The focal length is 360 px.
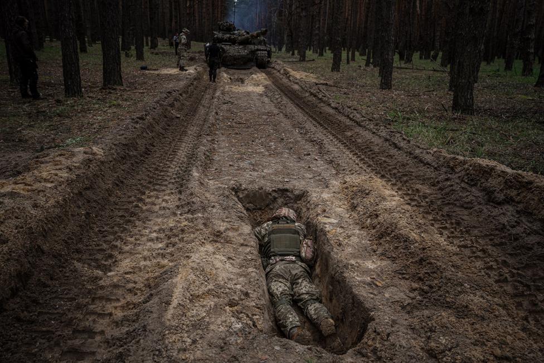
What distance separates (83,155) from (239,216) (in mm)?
2455

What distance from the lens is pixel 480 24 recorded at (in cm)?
819

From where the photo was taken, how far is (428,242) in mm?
3836

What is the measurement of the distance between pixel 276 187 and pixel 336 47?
575 inches

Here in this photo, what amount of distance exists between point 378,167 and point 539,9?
1287 inches

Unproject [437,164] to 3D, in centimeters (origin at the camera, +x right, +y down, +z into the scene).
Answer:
(249, -25, 538)

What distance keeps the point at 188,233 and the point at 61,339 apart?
61.9 inches

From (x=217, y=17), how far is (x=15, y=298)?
4467 cm

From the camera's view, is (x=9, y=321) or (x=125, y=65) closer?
(x=9, y=321)

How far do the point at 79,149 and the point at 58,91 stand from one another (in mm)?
6300

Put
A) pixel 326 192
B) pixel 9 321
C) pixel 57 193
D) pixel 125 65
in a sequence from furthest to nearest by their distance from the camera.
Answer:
pixel 125 65 → pixel 326 192 → pixel 57 193 → pixel 9 321

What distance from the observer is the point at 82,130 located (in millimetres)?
6672

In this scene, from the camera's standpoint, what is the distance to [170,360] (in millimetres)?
2379

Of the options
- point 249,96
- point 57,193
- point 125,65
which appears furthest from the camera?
point 125,65

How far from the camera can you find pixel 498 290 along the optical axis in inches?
122

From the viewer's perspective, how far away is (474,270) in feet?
11.1

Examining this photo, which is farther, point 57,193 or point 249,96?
point 249,96

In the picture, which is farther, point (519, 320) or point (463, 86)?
point (463, 86)

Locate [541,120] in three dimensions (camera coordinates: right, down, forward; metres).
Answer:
(5.88, -1.32, 7.79)

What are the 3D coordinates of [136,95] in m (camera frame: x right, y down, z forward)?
(-3.83, -2.42, 10.08)

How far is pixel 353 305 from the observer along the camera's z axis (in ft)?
11.1

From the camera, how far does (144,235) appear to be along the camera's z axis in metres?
4.00

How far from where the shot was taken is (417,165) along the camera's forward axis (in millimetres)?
5598
